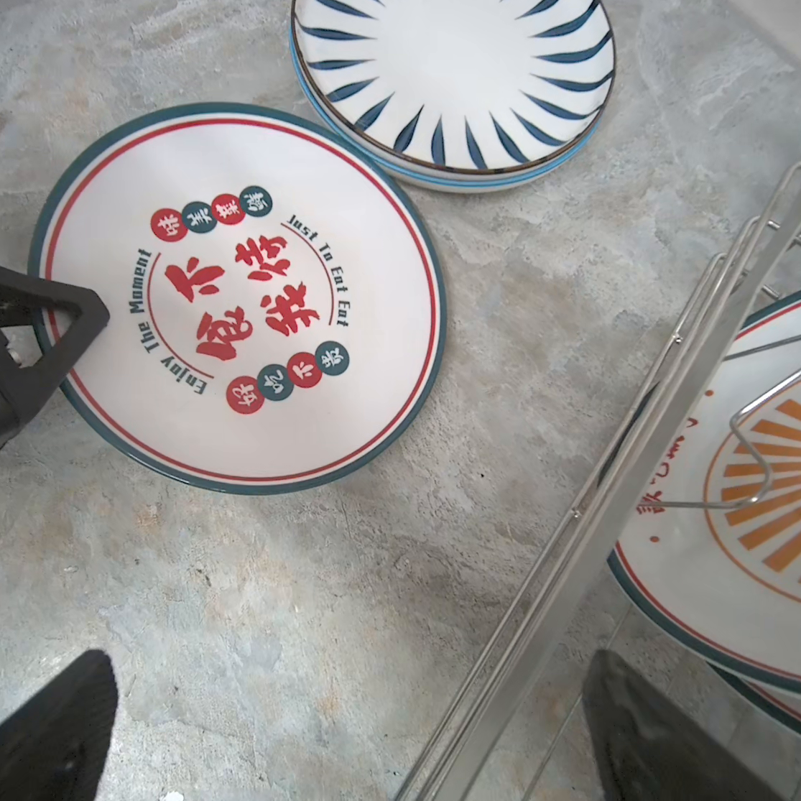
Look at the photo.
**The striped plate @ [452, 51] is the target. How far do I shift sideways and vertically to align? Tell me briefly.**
About 8cm to the right and 14cm up.

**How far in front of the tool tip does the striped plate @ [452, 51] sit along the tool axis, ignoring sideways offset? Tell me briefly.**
31cm.

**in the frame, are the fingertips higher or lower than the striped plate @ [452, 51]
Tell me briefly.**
In the frame, the fingertips appear lower than the striped plate @ [452, 51].

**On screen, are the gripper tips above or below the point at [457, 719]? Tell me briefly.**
In the image, the gripper tips are above the point at [457, 719].

